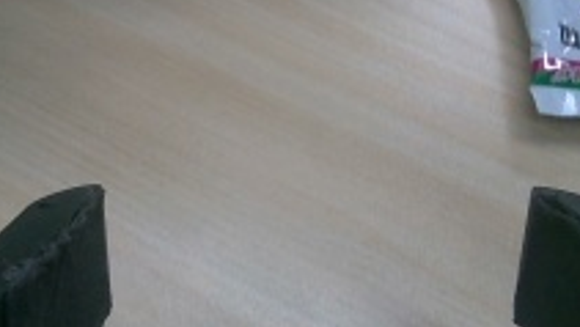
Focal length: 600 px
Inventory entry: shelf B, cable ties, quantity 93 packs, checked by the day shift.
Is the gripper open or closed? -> The gripper is open.
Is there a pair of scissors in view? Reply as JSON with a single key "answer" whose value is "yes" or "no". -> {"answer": "no"}
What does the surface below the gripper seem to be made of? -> Light wood or wood-effect laminate
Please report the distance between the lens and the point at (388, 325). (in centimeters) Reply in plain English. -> The z-distance from the camera to the point at (388, 325) is 12.6 cm.
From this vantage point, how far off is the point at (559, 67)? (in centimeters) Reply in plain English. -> Judging by eye, the point at (559, 67) is 15.3 cm from the camera.
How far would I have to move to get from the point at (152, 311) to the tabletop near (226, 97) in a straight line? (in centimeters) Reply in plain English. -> The real-world distance between the point at (152, 311) and the tabletop near (226, 97) is approximately 5.9 cm.
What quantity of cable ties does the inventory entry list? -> 93 packs
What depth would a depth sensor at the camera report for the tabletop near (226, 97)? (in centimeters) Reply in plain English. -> Looking through the camera, the tabletop near (226, 97) is about 15.6 cm away.
